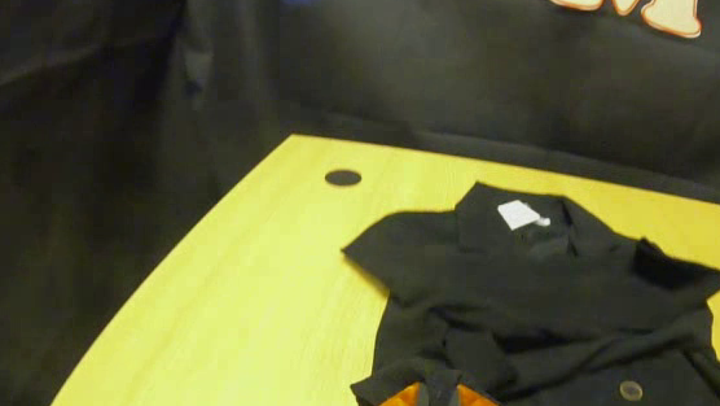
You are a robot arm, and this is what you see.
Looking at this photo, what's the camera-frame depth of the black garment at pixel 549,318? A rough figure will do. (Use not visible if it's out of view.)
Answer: roughly 296 mm
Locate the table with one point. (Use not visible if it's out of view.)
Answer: 225,331
